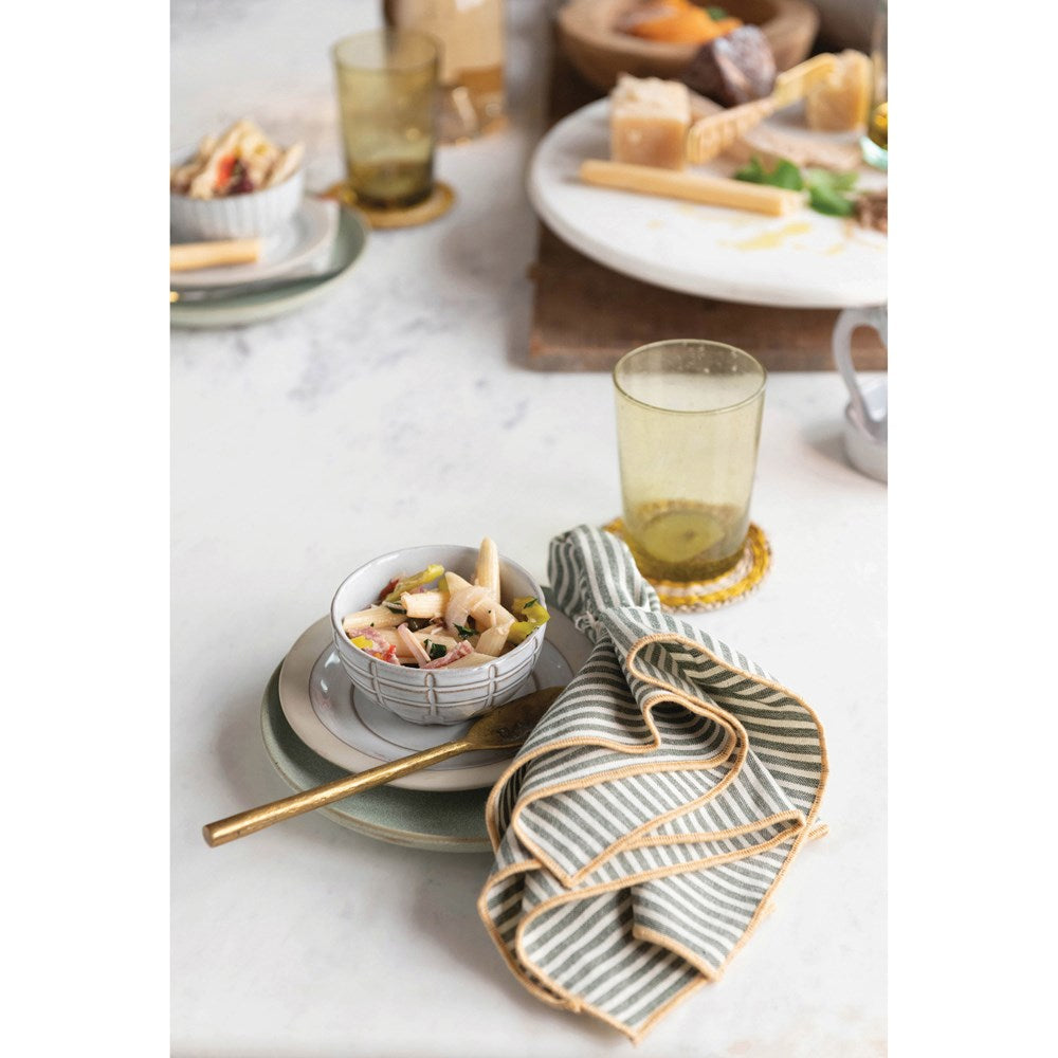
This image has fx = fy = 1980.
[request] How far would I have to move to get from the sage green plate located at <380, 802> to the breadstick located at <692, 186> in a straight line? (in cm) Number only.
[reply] 68
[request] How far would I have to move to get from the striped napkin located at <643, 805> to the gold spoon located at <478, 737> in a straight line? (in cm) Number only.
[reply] 10
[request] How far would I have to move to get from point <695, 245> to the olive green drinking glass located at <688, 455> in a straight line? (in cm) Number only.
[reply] 35
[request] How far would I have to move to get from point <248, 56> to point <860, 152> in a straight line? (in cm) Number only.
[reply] 74
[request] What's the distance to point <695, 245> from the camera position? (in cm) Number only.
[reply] 143
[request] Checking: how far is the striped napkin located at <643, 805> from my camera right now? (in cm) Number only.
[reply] 93
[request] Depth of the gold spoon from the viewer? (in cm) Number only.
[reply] 97
